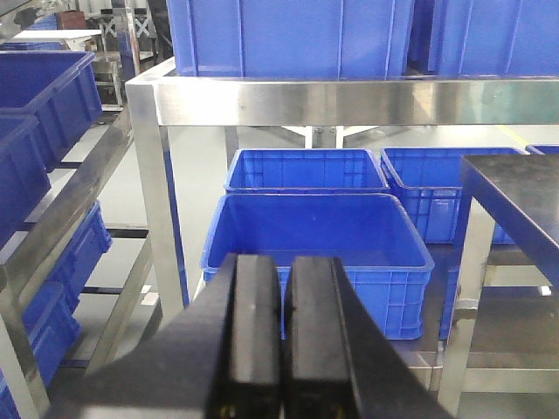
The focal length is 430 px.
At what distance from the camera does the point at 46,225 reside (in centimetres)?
78.9

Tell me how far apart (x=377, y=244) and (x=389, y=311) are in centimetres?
22.9

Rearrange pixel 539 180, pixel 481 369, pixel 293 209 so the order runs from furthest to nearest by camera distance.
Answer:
1. pixel 293 209
2. pixel 481 369
3. pixel 539 180

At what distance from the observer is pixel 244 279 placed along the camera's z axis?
4.04 inches

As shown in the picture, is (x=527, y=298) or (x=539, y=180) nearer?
(x=539, y=180)

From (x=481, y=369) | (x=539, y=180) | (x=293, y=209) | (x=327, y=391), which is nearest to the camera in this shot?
(x=327, y=391)

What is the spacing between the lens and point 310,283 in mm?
98

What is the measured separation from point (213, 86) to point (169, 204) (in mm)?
196

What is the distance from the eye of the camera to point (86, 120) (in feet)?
3.374

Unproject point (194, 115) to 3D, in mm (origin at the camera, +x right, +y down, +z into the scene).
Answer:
(-101, -106, 598)

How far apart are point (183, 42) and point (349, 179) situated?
747 mm

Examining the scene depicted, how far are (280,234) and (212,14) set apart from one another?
0.579 m

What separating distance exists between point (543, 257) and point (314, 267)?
40.9cm

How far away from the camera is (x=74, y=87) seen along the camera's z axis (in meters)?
0.978

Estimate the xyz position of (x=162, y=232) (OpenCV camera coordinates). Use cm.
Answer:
(-16.5, 6.4, 67.8)

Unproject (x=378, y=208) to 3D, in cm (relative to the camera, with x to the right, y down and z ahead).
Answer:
(25.2, 3.7, 98.2)

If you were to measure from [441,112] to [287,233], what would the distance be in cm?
53.0

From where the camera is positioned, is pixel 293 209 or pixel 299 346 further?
pixel 293 209

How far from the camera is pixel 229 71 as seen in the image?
618mm

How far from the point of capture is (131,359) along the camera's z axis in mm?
70

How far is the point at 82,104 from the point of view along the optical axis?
1012 mm

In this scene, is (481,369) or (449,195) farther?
(449,195)

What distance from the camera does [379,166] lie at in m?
1.160
